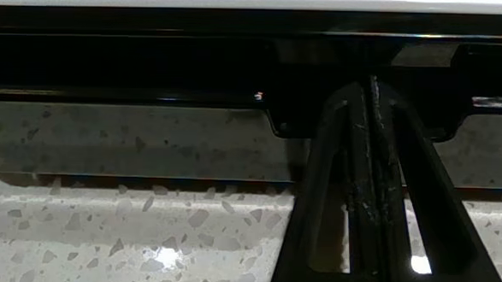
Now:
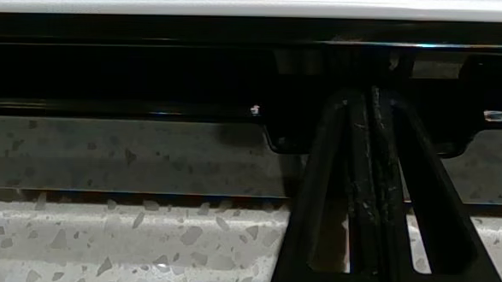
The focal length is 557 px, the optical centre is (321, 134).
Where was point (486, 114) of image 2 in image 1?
[474, 100]
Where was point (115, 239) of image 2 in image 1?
[126, 222]
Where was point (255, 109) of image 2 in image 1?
[258, 96]
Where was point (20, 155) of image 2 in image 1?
[38, 140]
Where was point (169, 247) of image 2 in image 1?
[178, 229]
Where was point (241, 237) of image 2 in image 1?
[246, 220]
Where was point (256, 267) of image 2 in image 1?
[259, 247]
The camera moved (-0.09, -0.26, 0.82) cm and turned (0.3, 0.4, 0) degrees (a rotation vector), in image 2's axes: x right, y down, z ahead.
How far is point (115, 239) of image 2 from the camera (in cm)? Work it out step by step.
Match in image 1: (126, 222)
Lens distortion: small
Corrected for the turn = (126, 222) rotated by (-0.3, -0.4, 0) degrees = (121, 225)
Shift in y = 225 - 239 = -14 px
Pixels from centre = 225 - 134 = 91 px
Depth = (focal length * move down - pixels from centre * move ahead) / shift = (557 * (-0.26) - 91 * 0.82) / (-14) = (-144.82 - 74.62) / (-14) = -219.44 / (-14) = 15.7 cm
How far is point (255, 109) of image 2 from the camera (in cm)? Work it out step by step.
Match in image 1: (258, 96)
Lens distortion: small
Corrected for the turn = (258, 96) rotated by (-0.3, -0.4, 0) degrees = (254, 99)
Shift in y = 99 - 109 = -10 px
Pixels from centre = 99 - 134 = -35 px
Depth = (focal length * move down - pixels from centre * move ahead) / shift = (557 * (-0.26) - (-35) * 0.82) / (-10) = (-144.82 - (-28.7)) / (-10) = -116.12 / (-10) = 11.6 cm
